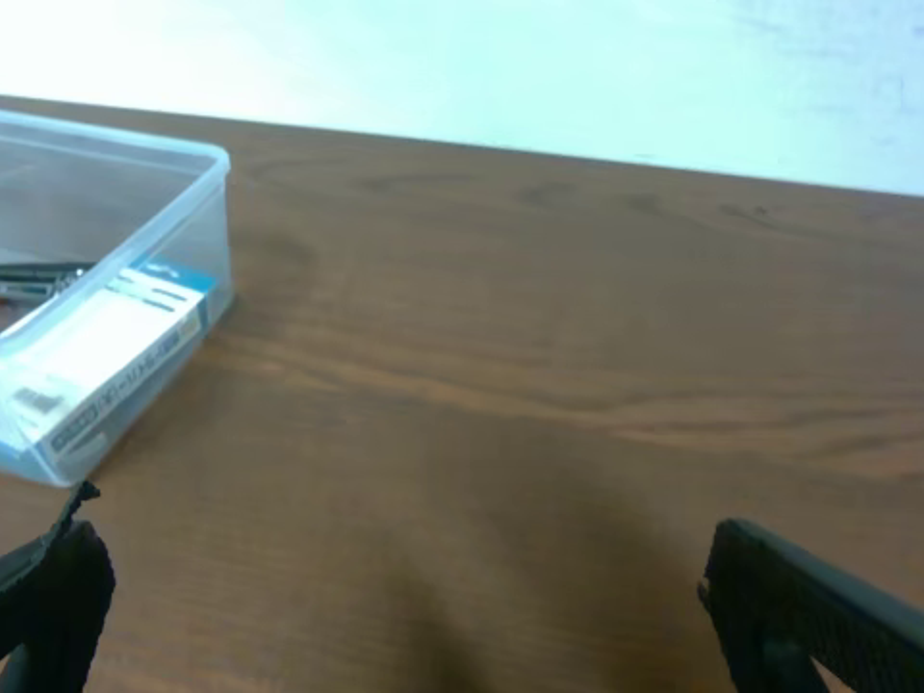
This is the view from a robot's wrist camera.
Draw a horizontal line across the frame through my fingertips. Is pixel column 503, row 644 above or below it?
below
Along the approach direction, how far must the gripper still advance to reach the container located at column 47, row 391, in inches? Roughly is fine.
8 inches
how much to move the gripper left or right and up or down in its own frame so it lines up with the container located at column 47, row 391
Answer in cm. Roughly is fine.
17 centimetres to the left; 8 centimetres down
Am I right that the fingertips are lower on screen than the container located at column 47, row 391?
yes
